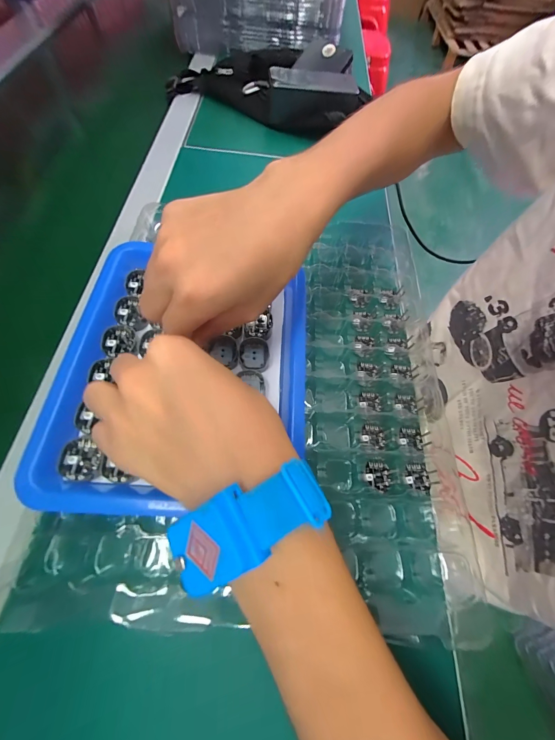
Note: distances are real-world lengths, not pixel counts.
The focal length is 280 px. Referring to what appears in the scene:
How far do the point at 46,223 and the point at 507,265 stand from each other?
1234 mm

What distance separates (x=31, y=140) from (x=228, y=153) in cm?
70.9

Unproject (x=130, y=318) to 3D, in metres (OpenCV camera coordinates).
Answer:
(-0.122, -0.043, 0.229)

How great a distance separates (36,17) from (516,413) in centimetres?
126.7

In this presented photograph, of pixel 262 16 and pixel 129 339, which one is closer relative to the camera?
pixel 129 339

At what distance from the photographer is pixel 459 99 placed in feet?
0.715

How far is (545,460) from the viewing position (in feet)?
0.690

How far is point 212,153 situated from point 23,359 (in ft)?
3.648

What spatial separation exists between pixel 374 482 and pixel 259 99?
0.546m

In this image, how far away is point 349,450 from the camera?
0.232 meters

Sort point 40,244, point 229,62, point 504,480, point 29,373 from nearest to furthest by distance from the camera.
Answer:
point 504,480, point 229,62, point 40,244, point 29,373

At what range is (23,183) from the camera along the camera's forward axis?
793 mm

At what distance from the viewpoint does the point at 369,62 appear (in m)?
1.114

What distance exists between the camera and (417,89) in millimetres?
215

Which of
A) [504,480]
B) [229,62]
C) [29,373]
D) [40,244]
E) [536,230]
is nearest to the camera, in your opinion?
[536,230]

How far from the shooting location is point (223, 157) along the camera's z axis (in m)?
0.396

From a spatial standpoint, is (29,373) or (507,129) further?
(29,373)

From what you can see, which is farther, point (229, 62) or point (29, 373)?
point (29, 373)

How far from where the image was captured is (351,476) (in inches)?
8.66

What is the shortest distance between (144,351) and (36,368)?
1191mm

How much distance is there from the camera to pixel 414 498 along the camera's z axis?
21.7 cm

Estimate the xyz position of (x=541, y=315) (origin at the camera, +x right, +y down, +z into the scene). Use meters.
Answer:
(0.209, -0.043, 0.219)

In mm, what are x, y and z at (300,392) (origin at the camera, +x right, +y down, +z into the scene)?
(17, 17, 207)
